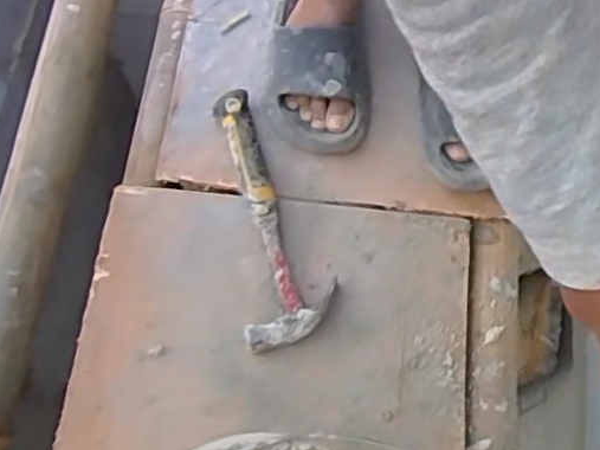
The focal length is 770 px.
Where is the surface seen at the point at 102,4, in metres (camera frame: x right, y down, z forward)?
(-0.242, -0.271, 0.952)

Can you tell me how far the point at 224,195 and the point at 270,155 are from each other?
0.07 meters

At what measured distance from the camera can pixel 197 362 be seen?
0.77 metres

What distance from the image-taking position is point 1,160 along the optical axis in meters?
1.50

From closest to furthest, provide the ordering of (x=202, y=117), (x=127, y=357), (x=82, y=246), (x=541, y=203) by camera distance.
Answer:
(x=541, y=203), (x=127, y=357), (x=202, y=117), (x=82, y=246)

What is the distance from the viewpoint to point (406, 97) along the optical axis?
2.877 ft

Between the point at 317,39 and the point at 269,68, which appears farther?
the point at 269,68

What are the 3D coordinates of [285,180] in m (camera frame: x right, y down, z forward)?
(-0.015, -0.048, 0.838)

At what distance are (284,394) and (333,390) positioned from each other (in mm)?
47

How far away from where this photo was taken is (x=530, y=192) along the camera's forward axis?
261 millimetres

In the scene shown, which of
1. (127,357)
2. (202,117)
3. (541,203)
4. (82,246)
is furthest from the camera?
(82,246)

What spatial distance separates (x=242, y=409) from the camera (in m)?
0.74

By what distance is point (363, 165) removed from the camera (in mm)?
851

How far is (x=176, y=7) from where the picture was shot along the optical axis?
0.93 meters

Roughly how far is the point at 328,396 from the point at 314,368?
0.03 metres

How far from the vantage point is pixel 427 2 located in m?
0.23

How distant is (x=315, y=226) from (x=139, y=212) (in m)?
0.19

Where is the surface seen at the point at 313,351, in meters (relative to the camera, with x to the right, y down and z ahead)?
(0.013, 0.124, 0.767)

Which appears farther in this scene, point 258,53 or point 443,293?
point 258,53

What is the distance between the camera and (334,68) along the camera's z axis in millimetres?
811

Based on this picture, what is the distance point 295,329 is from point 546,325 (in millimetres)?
513

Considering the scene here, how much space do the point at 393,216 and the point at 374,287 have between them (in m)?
0.08
